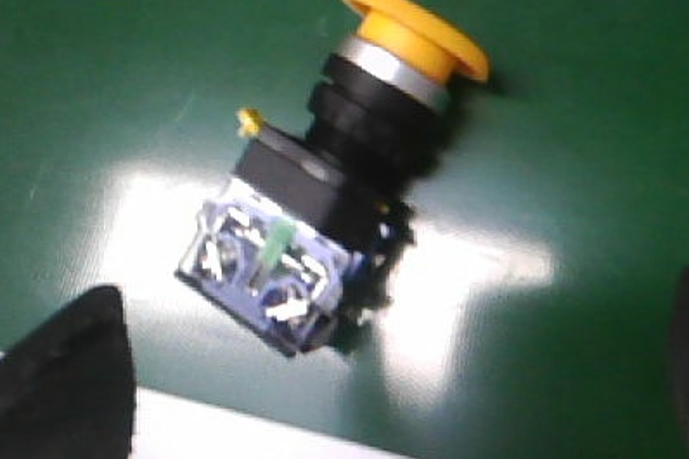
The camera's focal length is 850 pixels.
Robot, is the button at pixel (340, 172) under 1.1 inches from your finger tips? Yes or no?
No.
